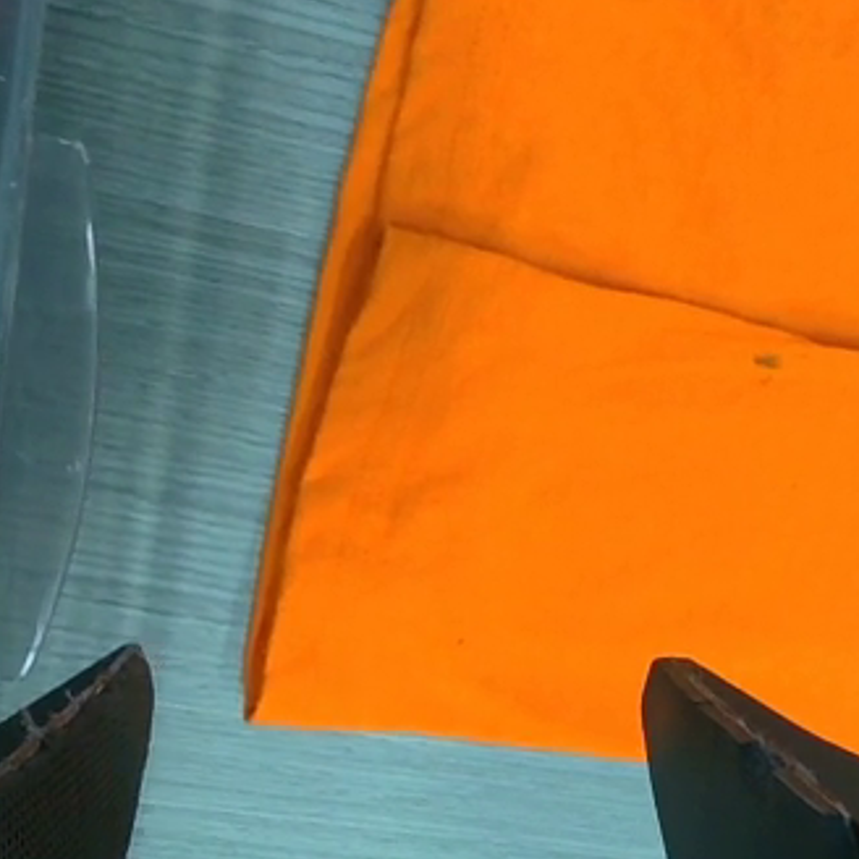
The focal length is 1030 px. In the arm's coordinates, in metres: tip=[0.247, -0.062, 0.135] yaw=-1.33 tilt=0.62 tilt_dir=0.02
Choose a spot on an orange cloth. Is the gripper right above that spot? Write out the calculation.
Orange cloth: at (789, 318)
Spot straight below the gripper: (339, 495)
Offset right in the image ≈ 0.119 m
Offset up in the image ≈ 0.044 m
Image right, in the arm's axes = (cos(yaw), sin(yaw)) = (cos(-1.33), sin(-1.33)) = (0.238, -0.971)
Image up, in the arm's axes = (-sin(yaw), cos(yaw)) = (0.971, 0.238)
Move = offset right × image right + offset up × image up = 0.119 × (0.238, -0.971) + 0.044 × (0.971, 0.238) = (0.071, -0.105) m
Target = tip + move = (0.247, -0.062) + (0.071, -0.105) = (0.318, -0.167) m
Length of the move = √(0.071² + (-0.105)²) = 0.127 m
Lined up (within 0.02 m)? 0.127 ≥ 0.02, so no
